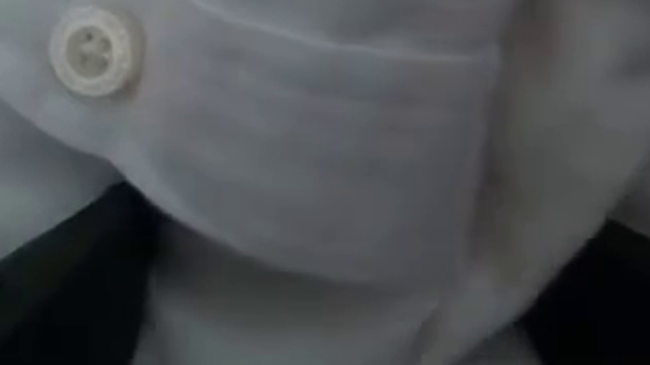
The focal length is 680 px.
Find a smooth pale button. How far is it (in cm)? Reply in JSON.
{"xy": [94, 52], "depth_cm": 9.6}
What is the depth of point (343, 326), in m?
0.089
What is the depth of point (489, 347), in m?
0.096
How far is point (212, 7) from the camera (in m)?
0.086
